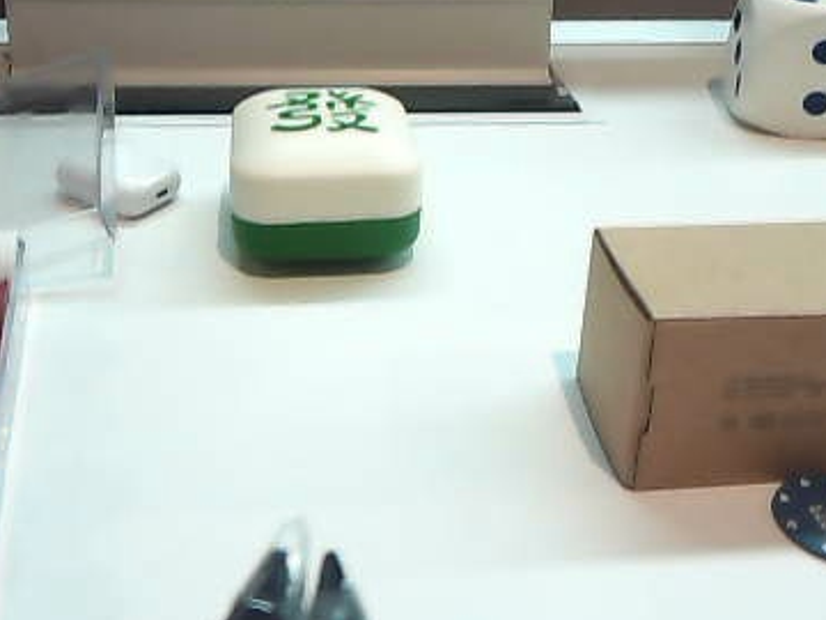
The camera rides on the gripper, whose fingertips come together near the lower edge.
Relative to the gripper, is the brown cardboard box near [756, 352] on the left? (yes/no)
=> no
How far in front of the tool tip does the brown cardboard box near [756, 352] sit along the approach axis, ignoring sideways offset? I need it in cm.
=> 19.9
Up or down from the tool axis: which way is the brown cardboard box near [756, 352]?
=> down
